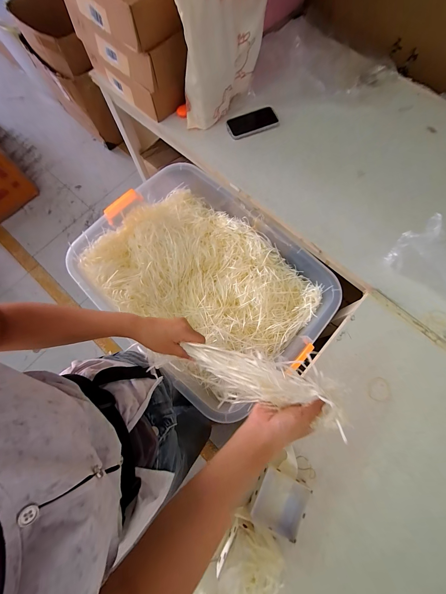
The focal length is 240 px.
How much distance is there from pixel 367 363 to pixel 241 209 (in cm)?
52.6

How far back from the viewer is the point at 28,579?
0.492 feet

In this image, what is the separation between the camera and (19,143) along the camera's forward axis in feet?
5.10

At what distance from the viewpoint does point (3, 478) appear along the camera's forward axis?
0.16 metres

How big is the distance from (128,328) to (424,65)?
4.279 ft

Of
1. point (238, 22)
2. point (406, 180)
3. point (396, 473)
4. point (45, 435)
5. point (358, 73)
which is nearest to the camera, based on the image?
point (45, 435)

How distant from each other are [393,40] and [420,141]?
0.47 metres

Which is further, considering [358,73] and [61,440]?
[358,73]

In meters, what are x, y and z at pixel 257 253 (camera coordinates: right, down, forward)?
(0.105, -0.133, 0.715)

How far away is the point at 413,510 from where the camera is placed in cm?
47.1

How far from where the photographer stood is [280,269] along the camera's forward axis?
726 millimetres

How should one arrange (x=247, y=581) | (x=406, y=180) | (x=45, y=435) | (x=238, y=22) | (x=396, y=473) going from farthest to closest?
(x=406, y=180)
(x=238, y=22)
(x=396, y=473)
(x=247, y=581)
(x=45, y=435)

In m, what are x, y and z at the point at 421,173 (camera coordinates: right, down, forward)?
(0.580, -0.361, 0.687)

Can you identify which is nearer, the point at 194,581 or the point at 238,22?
the point at 194,581

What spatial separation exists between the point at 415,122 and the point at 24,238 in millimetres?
1894

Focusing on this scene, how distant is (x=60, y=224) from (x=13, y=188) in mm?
309

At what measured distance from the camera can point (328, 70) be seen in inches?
28.89

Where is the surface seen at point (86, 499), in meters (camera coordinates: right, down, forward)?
(-0.108, 0.160, 0.186)

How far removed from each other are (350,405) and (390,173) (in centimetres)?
66.6

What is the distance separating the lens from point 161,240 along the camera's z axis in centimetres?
70.9

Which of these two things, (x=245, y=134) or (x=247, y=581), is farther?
(x=245, y=134)

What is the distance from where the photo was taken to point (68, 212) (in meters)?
1.44

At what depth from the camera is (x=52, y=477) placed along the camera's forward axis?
0.584 feet
